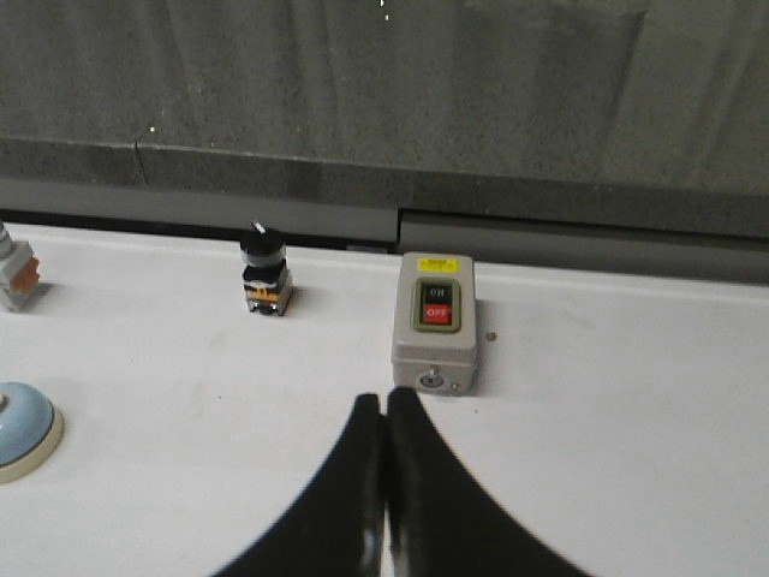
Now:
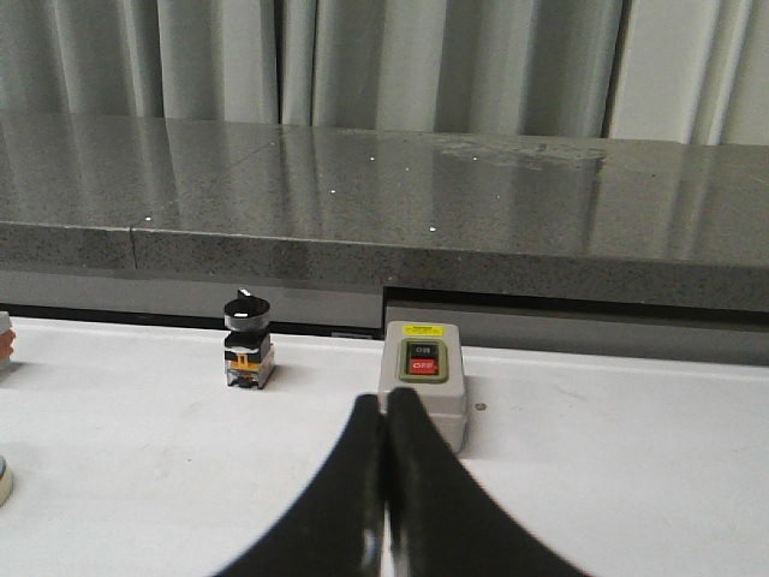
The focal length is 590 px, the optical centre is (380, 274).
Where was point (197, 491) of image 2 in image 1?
[230, 430]
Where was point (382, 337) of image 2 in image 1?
[398, 254]
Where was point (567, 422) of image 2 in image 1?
[573, 353]
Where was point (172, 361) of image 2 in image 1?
[193, 281]
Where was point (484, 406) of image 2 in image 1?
[495, 336]
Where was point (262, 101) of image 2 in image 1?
out of view
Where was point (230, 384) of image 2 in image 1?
[251, 310]
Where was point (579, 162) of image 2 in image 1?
[619, 21]
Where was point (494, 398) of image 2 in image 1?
[504, 326]
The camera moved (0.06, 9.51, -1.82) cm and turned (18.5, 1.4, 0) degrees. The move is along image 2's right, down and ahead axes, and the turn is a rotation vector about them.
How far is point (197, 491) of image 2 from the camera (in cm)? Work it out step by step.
Match in image 1: (230, 430)
Lens distortion: small
Corrected for the turn = (230, 430) rotated by (-18.5, -1.4, 0) degrees = (189, 664)
Disparity in y = 664 - 491 = 173 px
Pixels from centre = 664 - 274 = 390 px
Depth = (focal length · move down - pixels from centre · move ahead) / disparity = (590 · 9.51 - 390 · (-1.82)) / 173 = (5610.9 - (-709.8)) / 173 = 6320.7 / 173 = 36.5 cm
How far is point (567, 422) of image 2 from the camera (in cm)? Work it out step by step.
Match in image 1: (573, 353)
Lens distortion: small
Corrected for the turn = (573, 353) rotated by (-18.5, -1.4, 0) degrees = (576, 562)
Disparity in y = 562 - 422 = 140 px
Pixels from centre = 562 - 274 = 288 px
Depth = (focal length · move down - pixels from centre · move ahead) / disparity = (590 · 9.51 - 288 · (-1.82)) / 140 = (5610.9 - (-524.16)) / 140 = 6135.06 / 140 = 43.8 cm
